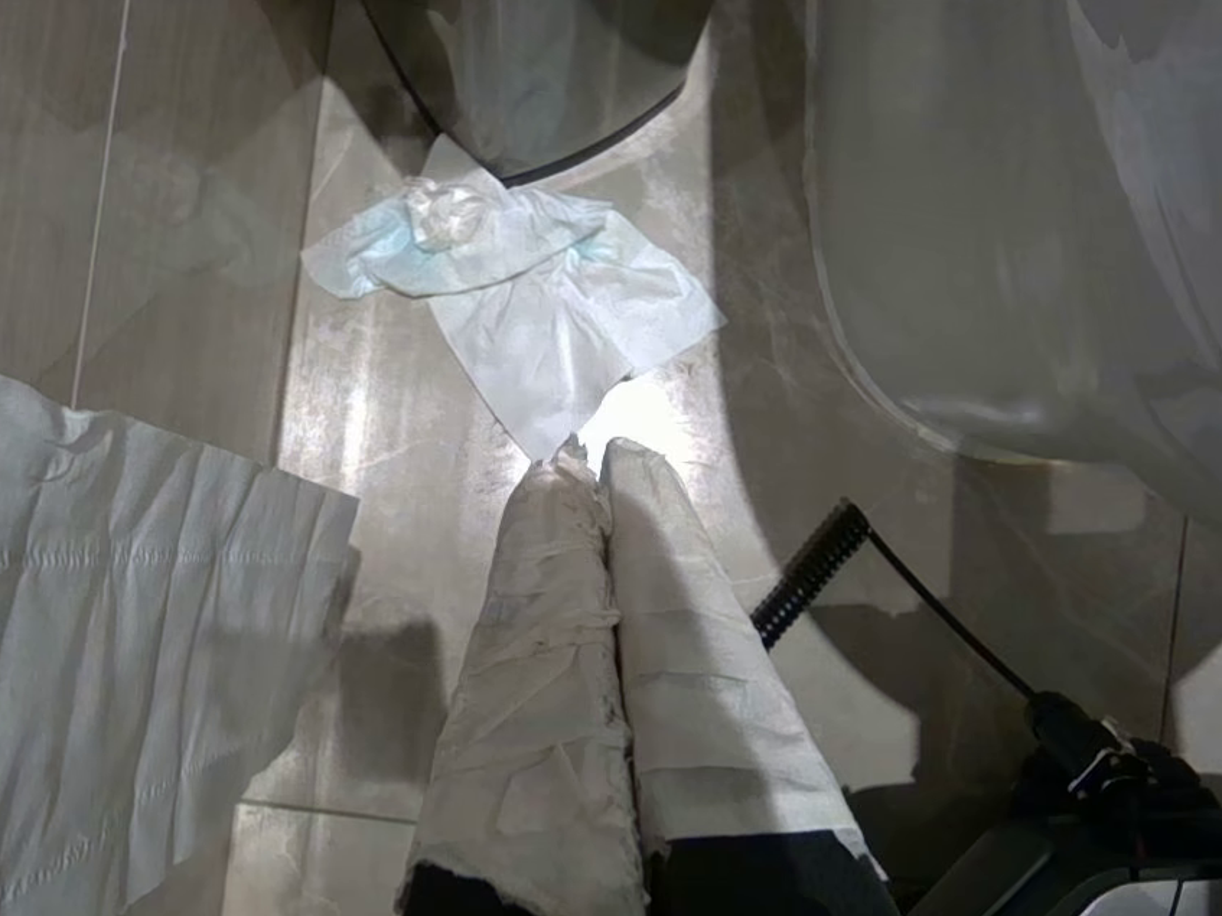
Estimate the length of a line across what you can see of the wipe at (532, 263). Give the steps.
Real size ≈ 13.5 cm
Edges: (458, 356), (585, 199)
Apparent size = sqrt((585 - 458)^2 + (356 - 199)^2) = 202 px
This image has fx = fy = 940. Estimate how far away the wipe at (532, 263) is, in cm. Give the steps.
Distance = focal length * real size / apparent size = 940 * 13.5 / 202 = 62.8 cm
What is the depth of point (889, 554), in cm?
62.5
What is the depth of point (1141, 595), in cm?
61.5
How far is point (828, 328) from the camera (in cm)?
63.6
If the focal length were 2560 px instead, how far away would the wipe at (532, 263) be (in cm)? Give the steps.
Distance = focal length * real size / apparent size = 2560 * 13.5 / 202 = 171.1 cm
